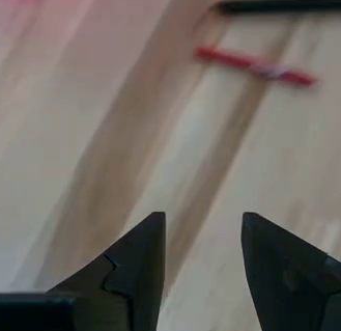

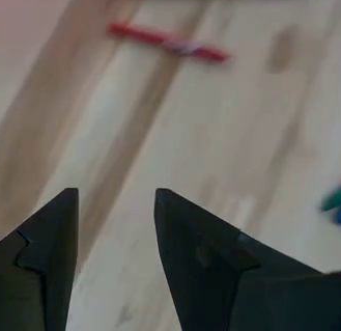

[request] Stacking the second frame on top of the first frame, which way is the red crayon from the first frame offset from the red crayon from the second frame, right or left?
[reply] right
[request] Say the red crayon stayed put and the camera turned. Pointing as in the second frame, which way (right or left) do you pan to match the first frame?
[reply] left
